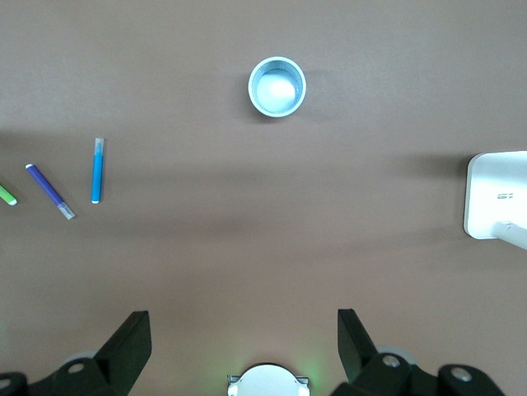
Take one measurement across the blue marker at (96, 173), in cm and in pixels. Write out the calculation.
Actual span ≈ 13.1 cm
Opposite edges: (95, 203), (99, 138)
Apparent span = √((99 - 95)² + (203 - 138)²) = 65 px
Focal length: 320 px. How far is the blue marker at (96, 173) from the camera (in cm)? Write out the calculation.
Depth = focal length · actual span / apparent span = 320 · 13.1 / 65 = 64.5 cm
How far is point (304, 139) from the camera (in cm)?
60.6
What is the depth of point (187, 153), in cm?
62.0
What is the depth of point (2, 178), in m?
0.646
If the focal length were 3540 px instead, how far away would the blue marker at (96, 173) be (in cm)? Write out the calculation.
Depth = focal length · actual span / apparent span = 3540 · 13.1 / 65 = 713.4 cm
